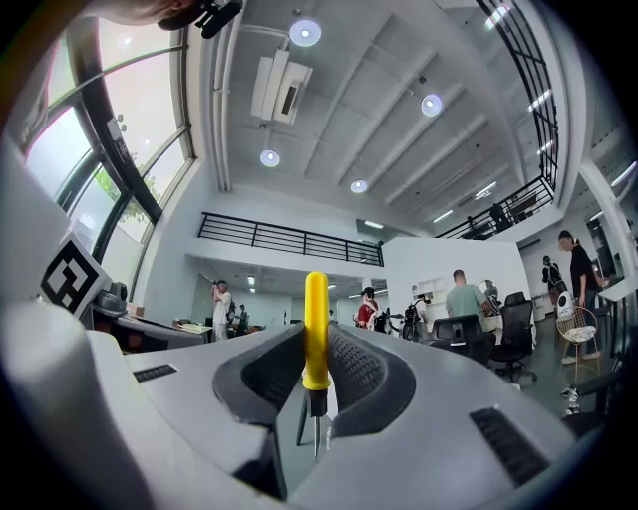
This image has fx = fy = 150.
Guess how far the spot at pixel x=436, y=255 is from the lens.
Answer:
Looks like 3.50 m.
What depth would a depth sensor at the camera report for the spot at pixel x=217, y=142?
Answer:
Roughly 2.85 m from the viewpoint.
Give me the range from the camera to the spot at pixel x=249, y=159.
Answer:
Approximately 4.72 m.
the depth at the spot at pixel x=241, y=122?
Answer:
The camera is 3.42 m from the spot at pixel x=241, y=122.
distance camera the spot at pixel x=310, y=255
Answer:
Somewhere near 4.47 m.
